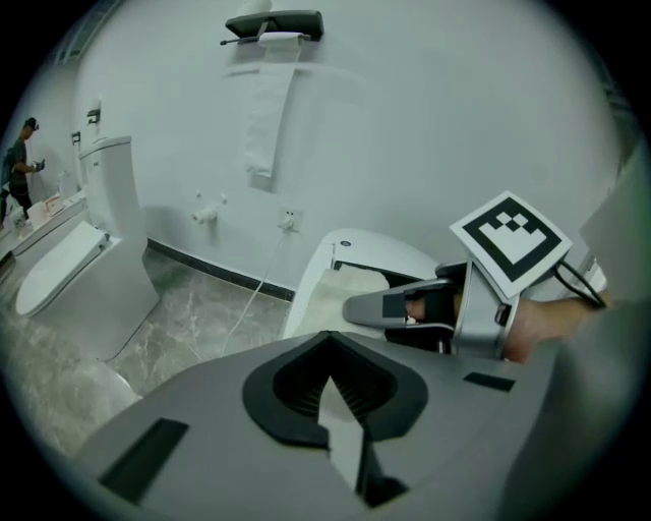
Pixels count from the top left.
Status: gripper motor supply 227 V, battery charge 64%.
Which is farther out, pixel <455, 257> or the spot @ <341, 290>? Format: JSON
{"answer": "pixel <455, 257>"}

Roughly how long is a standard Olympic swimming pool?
50 metres

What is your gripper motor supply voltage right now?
227 V

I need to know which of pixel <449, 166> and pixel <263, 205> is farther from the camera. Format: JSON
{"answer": "pixel <263, 205>"}

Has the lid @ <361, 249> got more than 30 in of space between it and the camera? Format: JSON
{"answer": false}

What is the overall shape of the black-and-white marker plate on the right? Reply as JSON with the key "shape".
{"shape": "square"}

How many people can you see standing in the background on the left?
Just one

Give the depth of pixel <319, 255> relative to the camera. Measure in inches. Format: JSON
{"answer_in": 11.0}

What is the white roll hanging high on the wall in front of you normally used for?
It is normally used for wiping and cleaning yourself after using the toilet.

